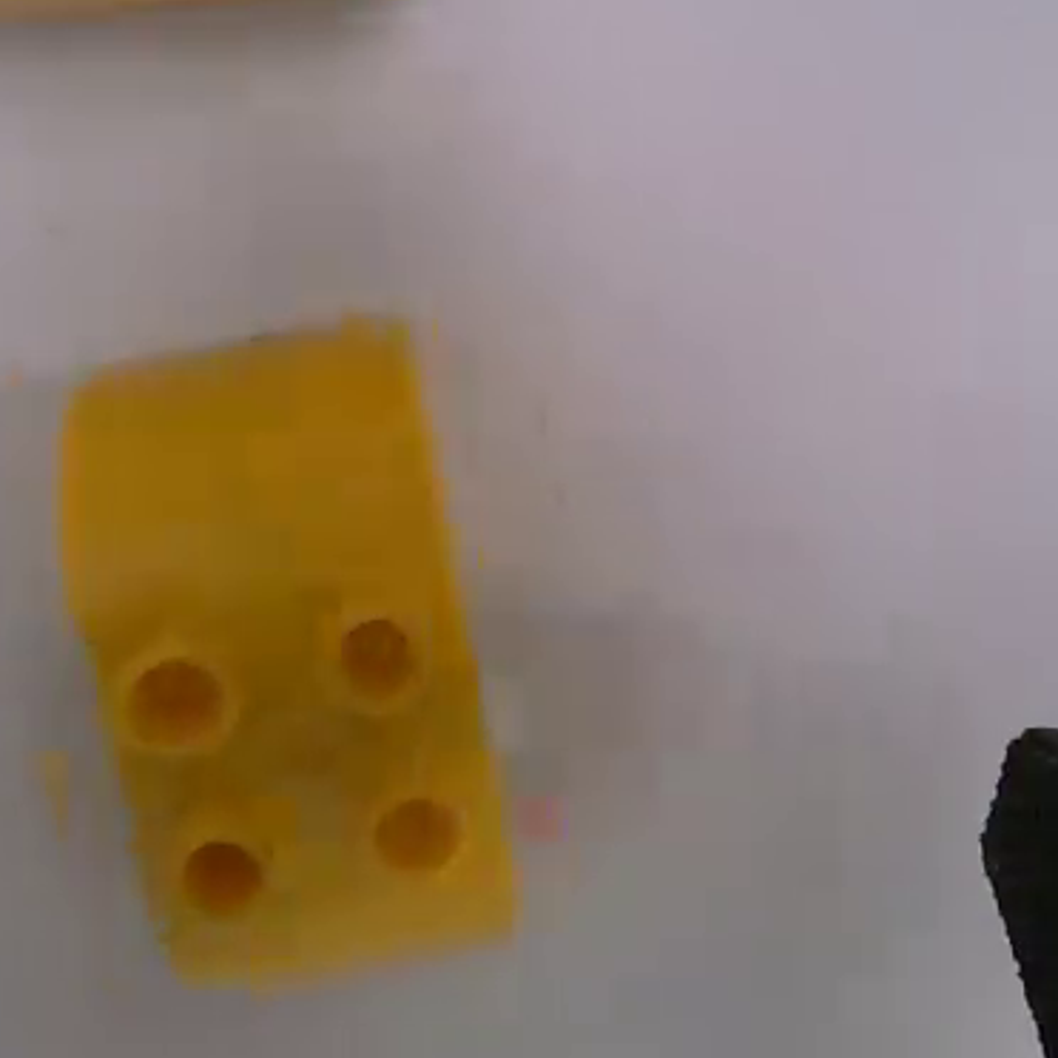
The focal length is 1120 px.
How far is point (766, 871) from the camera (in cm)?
12.6
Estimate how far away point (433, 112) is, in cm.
10.7
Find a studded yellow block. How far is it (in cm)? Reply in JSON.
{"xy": [251, 530], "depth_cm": 8.8}
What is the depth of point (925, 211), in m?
0.115
